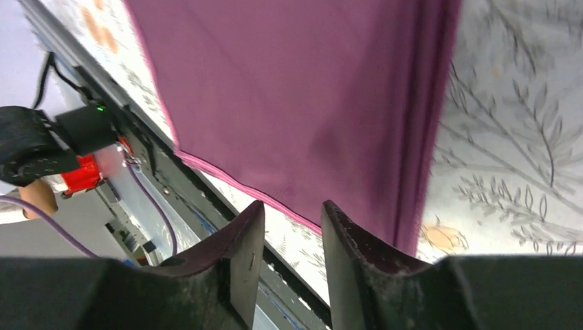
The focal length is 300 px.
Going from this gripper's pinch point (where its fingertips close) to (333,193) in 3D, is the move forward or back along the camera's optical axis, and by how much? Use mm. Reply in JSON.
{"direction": "forward", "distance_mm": 29}

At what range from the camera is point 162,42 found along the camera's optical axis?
236mm

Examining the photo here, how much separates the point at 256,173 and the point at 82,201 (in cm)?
243.4

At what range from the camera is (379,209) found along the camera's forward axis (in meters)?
0.156

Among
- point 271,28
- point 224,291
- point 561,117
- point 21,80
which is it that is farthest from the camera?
point 21,80

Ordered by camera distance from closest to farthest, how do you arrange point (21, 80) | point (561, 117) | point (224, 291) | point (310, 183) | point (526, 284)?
point (526, 284)
point (224, 291)
point (561, 117)
point (310, 183)
point (21, 80)

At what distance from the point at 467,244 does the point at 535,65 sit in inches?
3.21

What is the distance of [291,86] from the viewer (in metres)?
0.162

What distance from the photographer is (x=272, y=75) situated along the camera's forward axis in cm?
16.7

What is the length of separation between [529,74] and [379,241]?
0.070 m

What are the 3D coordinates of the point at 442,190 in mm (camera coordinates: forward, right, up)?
(132, 66, -10)

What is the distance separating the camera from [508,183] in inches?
4.39

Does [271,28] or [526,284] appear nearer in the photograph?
[526,284]

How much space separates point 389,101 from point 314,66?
0.042 metres

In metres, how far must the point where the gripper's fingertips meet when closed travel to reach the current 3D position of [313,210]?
0.054

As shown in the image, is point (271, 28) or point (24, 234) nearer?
point (271, 28)

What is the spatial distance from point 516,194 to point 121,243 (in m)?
2.463

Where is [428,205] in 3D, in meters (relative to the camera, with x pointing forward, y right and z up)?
(0.141, 0.064, -0.018)

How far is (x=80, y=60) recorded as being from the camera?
1.406 ft

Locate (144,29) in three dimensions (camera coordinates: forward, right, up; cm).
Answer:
(24.6, -12.6, 11.6)

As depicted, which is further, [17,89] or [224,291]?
[17,89]

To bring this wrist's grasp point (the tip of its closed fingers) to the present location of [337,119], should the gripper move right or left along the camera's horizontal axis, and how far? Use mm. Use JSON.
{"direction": "right", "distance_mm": 22}

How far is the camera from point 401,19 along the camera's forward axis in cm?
10.6

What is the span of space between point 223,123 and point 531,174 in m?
0.190

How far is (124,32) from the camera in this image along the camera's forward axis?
0.277 metres

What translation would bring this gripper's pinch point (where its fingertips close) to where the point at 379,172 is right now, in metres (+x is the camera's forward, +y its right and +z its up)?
(-0.003, 0.042, 0.016)

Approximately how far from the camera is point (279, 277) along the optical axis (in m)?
0.306
